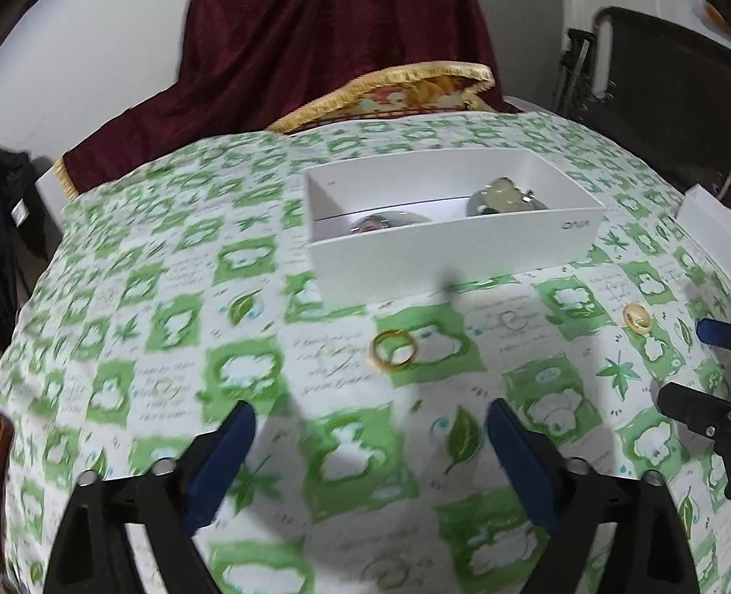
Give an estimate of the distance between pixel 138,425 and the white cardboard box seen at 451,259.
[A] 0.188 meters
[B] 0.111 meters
[A] 0.188 meters
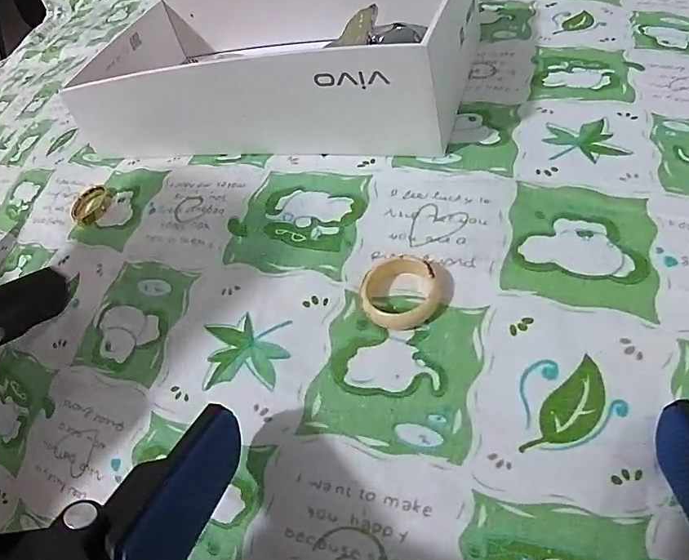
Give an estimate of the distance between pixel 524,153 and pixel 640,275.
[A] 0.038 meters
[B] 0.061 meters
[B] 0.061 meters
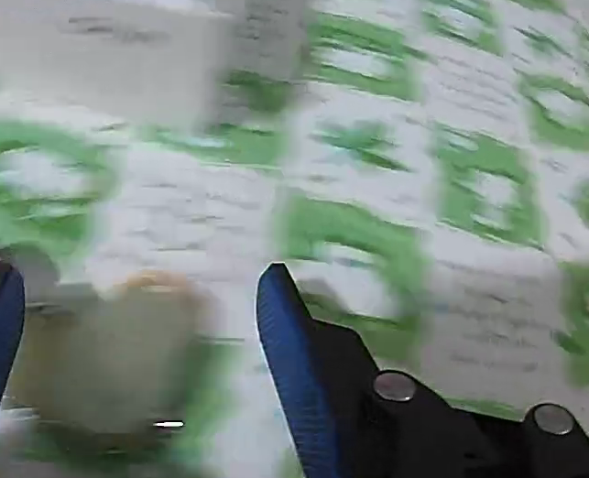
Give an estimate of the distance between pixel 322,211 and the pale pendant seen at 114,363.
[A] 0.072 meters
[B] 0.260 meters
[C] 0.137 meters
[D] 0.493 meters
[A] 0.072 meters
